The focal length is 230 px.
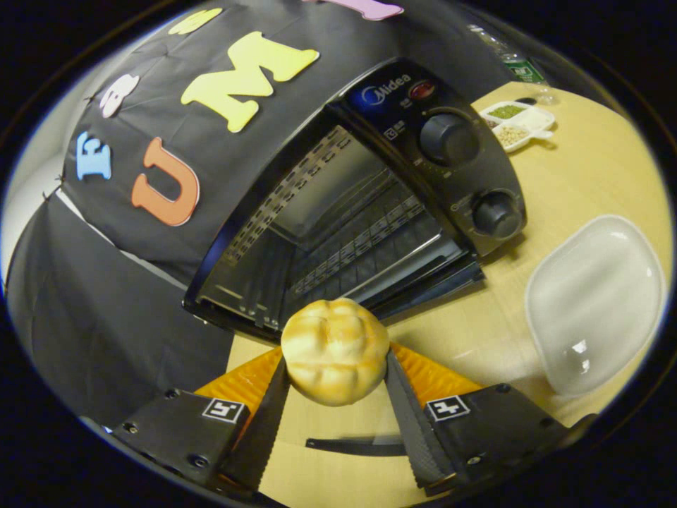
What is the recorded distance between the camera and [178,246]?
696 mm

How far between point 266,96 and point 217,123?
0.165 metres

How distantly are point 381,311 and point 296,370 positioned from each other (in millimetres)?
164

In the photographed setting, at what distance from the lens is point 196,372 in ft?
1.829

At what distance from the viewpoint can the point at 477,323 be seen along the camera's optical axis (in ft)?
0.605

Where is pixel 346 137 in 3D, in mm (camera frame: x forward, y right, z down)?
(117, 5, -78)

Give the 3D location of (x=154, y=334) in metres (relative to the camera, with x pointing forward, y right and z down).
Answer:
(0.508, -0.607, 0.297)

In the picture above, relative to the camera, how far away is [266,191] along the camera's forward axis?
0.139 m

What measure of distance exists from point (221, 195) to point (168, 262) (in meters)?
0.451

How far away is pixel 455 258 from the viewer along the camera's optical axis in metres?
0.199

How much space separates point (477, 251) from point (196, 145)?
731 mm

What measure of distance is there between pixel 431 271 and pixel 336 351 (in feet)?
0.492

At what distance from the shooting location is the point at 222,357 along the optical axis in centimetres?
56.7

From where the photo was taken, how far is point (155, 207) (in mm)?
583

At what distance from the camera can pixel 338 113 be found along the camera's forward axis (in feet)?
0.338

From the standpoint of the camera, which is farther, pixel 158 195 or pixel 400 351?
pixel 158 195

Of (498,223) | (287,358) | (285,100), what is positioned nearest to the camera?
(287,358)

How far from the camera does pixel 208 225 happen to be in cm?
65.4

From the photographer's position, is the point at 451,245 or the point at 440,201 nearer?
the point at 440,201

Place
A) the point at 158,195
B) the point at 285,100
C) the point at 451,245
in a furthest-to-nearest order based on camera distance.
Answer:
the point at 158,195, the point at 285,100, the point at 451,245

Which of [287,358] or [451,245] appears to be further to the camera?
[451,245]

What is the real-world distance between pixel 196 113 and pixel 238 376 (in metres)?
0.741

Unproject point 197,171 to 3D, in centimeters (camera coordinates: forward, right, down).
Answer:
(54.4, -42.9, -28.9)
